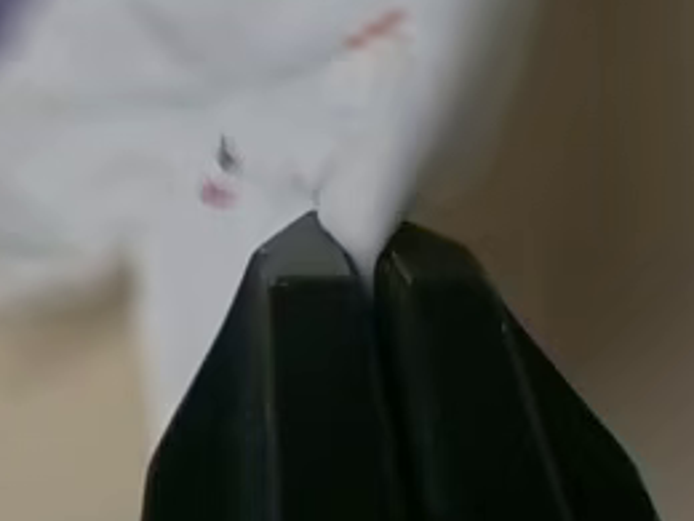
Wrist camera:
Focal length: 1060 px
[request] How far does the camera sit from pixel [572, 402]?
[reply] Depth: 7 cm.
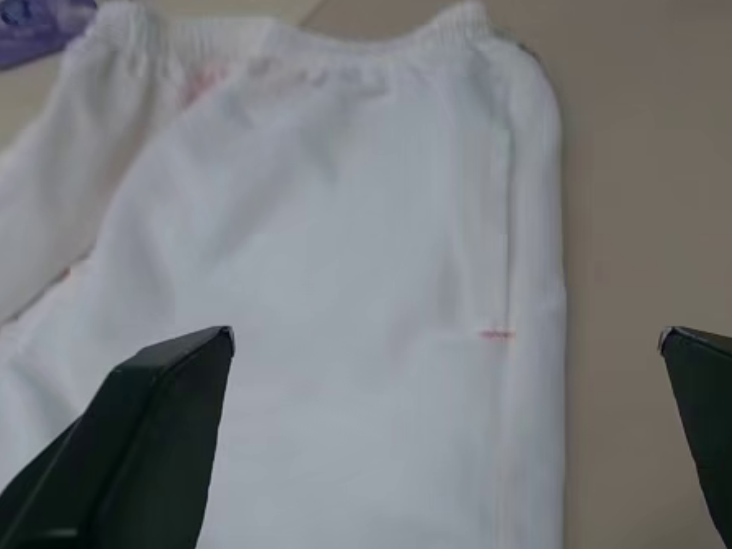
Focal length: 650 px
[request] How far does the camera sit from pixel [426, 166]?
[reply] Depth: 30 cm.
